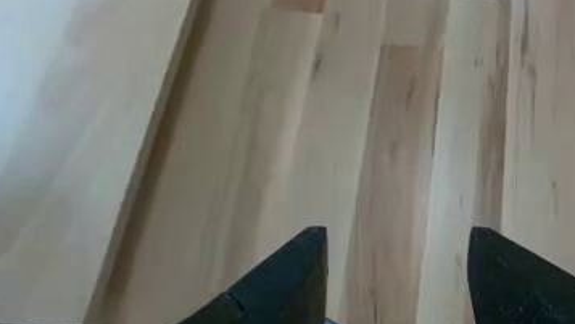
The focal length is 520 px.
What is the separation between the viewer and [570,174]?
301 mm

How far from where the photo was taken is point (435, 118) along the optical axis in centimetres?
32.9

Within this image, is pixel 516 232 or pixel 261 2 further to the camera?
pixel 261 2

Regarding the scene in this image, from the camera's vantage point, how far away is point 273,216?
0.318 meters

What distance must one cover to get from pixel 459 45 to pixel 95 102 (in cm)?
23.3

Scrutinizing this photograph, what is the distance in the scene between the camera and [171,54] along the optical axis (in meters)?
0.319

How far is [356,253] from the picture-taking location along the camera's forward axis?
11.88 inches

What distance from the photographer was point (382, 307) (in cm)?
28.8

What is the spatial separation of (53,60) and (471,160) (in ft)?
0.847

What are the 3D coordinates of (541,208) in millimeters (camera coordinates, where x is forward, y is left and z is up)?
(296, -153, -28)

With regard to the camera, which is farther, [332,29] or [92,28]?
[332,29]

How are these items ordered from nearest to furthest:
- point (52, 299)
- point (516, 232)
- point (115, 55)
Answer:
point (52, 299) → point (516, 232) → point (115, 55)

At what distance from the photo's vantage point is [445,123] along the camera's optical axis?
0.327 meters

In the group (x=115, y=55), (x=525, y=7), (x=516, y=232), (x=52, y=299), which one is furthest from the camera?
(x=525, y=7)

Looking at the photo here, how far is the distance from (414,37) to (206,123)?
153 millimetres

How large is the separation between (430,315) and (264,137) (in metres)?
0.149

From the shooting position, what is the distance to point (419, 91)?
33.8 centimetres

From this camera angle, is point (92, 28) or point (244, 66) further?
point (244, 66)

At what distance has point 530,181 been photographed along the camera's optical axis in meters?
0.303

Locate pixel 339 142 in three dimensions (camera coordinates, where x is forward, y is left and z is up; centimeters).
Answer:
(33.1, -3.4, 1.2)

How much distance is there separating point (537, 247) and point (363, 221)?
0.103 metres

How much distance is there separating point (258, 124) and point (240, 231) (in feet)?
0.233

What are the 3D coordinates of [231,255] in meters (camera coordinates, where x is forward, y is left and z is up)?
(0.312, 0.032, -0.055)
